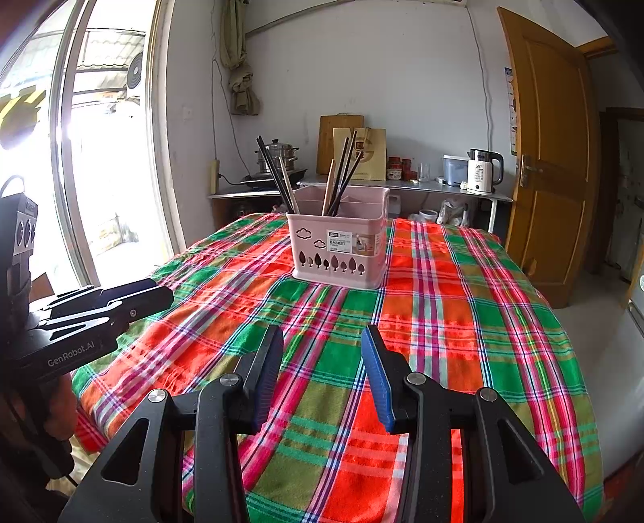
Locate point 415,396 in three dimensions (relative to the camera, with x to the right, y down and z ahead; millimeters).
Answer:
(31, 42, 70)

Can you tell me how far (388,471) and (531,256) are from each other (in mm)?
1574

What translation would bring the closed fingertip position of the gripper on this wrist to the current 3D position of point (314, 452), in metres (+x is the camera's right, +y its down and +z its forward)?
(-0.006, 0.109, 0.029)

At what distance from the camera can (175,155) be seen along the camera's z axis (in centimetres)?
116.5

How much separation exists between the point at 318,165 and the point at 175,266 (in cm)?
141.5

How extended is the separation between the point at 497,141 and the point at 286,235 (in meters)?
1.635

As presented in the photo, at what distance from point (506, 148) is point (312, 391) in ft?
6.181

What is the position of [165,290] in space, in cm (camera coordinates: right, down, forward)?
(-11.6, 1.6, 16.0)

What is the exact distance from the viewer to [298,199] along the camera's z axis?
1.310 ft

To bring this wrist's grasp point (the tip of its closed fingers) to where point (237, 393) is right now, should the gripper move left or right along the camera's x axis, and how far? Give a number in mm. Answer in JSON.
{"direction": "left", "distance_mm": 29}

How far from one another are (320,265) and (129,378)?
0.321 m

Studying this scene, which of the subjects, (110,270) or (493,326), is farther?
(110,270)

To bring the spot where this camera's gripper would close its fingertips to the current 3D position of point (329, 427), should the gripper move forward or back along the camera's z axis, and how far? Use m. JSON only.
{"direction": "forward", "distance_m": 0.050}

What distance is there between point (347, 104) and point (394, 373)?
1.795m

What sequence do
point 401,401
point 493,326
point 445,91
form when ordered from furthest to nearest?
point 445,91
point 493,326
point 401,401

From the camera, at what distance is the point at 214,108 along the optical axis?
1.305 meters

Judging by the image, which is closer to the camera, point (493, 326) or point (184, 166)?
point (493, 326)

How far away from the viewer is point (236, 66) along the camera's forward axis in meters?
1.299

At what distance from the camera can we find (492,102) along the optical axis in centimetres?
107.4

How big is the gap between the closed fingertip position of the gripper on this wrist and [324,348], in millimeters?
148

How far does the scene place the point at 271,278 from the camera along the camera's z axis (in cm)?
40.8

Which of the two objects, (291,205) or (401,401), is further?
(291,205)

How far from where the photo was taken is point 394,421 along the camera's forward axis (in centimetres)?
6.3

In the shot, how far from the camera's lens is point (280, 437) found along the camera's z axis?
0.564 ft

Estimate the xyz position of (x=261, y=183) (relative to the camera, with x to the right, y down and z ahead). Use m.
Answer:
(-0.350, -0.518, 1.397)

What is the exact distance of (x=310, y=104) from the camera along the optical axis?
1.490 metres

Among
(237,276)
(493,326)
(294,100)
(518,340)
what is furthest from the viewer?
(294,100)
